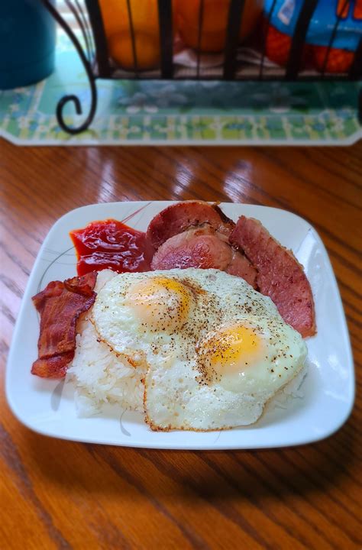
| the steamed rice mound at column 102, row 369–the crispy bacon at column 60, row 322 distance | 2 inches. |
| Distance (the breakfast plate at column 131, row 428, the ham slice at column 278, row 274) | 7 inches. |
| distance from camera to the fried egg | 22 inches. |
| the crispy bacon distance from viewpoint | 23 inches. |
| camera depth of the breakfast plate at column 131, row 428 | 21 inches. |
